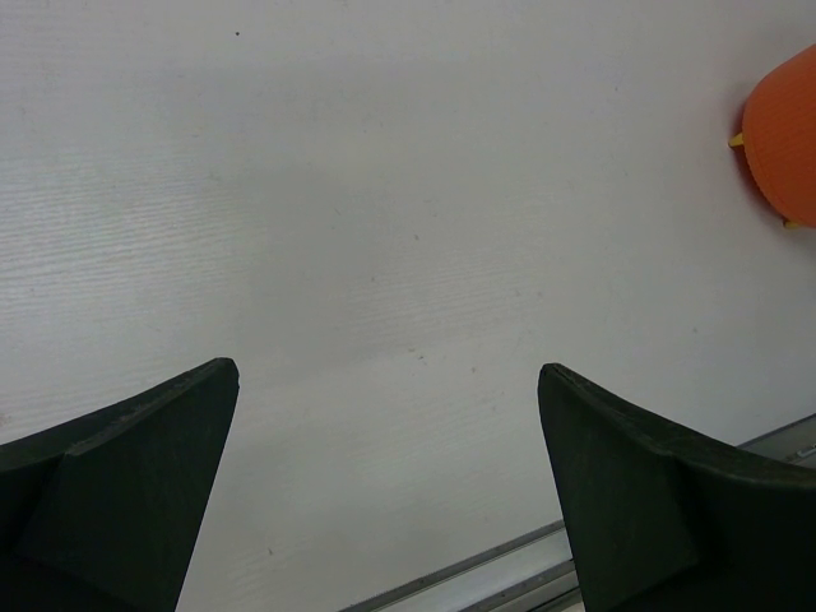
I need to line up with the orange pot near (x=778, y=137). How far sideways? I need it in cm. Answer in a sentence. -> For the fingers to line up with the orange pot near (x=778, y=137), the hand should shift 28 centimetres right.
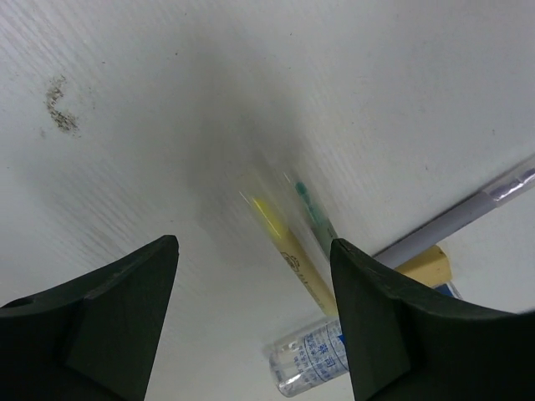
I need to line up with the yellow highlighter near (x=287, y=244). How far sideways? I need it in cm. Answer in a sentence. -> For the fingers to line up with the yellow highlighter near (x=287, y=244), the hand should shift 2 centimetres right.
